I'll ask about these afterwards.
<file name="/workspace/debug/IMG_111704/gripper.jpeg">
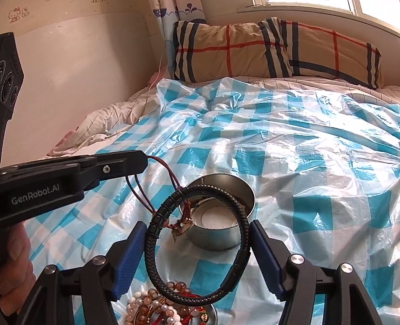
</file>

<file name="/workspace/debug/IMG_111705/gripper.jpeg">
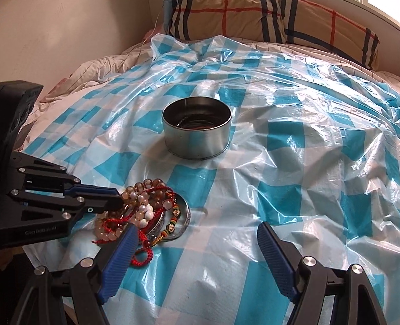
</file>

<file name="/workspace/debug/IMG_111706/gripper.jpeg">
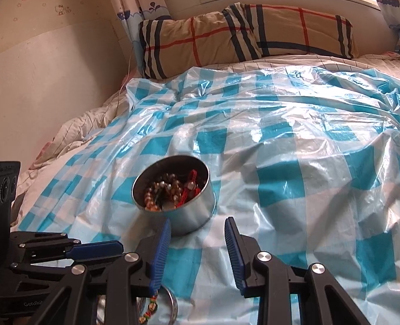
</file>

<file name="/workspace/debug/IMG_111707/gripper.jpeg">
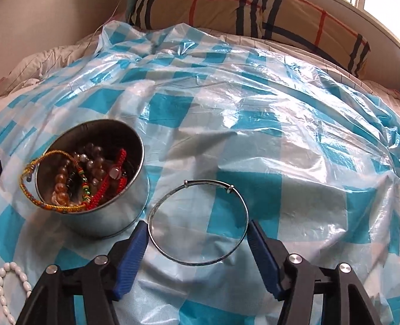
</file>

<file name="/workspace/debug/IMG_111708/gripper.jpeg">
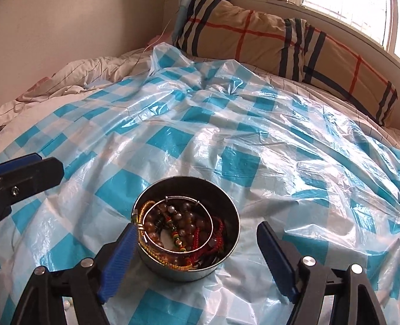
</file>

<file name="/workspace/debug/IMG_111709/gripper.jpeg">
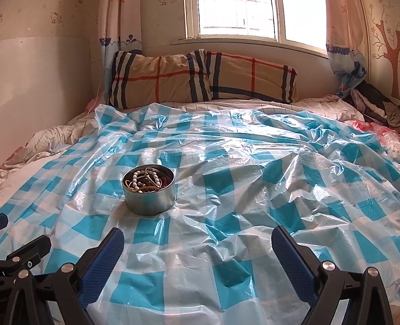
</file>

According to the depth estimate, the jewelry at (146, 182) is 13 inches from the camera.
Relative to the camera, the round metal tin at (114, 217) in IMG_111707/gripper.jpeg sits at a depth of 4 inches.
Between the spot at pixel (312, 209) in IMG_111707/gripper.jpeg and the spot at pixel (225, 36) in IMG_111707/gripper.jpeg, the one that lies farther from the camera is the spot at pixel (225, 36) in IMG_111707/gripper.jpeg.
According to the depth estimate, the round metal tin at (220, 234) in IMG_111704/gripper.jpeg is 7 inches from the camera.
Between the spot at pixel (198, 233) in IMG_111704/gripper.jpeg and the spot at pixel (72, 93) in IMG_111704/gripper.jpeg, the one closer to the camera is the spot at pixel (198, 233) in IMG_111704/gripper.jpeg.
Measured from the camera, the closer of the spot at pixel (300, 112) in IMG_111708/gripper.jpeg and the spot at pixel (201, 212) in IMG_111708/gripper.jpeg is the spot at pixel (201, 212) in IMG_111708/gripper.jpeg.
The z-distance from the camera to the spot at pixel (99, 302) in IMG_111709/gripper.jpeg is 5 inches.
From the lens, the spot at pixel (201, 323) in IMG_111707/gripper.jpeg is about 3 inches away.
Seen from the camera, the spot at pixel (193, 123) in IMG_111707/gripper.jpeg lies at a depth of 8 inches.
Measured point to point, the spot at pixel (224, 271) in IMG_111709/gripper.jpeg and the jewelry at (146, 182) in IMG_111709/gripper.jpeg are 9 inches apart.
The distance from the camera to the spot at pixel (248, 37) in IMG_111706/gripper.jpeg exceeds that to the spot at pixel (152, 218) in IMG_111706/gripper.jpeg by 21 inches.
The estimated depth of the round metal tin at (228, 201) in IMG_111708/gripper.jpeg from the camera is 7 inches.
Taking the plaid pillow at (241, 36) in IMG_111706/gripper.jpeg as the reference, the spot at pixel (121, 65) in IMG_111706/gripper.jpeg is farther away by 15 inches.
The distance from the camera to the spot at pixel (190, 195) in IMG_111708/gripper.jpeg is 7 inches.
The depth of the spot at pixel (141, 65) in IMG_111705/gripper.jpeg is 24 inches.
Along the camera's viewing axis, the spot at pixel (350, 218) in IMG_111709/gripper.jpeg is 9 inches out.
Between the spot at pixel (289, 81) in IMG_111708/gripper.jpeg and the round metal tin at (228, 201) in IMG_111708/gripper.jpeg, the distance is 27 inches.
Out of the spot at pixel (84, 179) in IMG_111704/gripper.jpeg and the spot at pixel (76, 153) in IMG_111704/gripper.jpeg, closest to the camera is the spot at pixel (84, 179) in IMG_111704/gripper.jpeg.
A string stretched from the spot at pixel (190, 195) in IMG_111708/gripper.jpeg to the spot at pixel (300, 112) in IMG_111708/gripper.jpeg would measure 18 inches.
